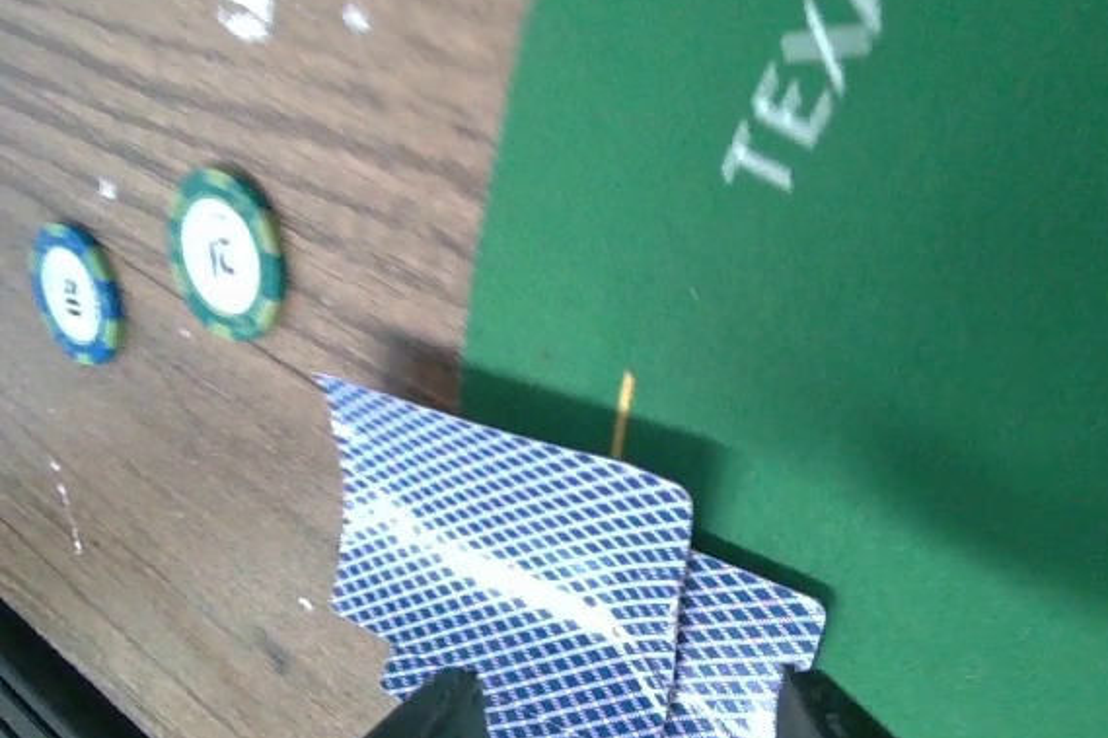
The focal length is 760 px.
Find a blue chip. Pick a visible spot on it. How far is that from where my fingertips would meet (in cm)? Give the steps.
Where the fingertips would meet: at (631, 714), depth ≈ 9.5 cm
Blue chip: at (71, 279), depth ≈ 21.1 cm
Ahead = object depth - fingertip depth = 21.1 - 9.5 = 11.6 cm
Right of the fingertips ≈ -15.5 cm
Down from the fingertips ≈ -7.9 cm
Straight-line distance = √(ahead² + right² + down²) = √(11.6² + (-15.5)² + (-7.9)²) = 20.9 cm
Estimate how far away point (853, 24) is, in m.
0.10
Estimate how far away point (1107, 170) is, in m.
0.09
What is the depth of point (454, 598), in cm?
15.7
